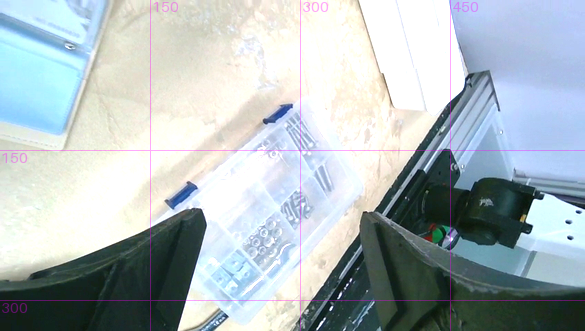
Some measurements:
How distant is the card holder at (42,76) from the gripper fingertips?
20.2cm
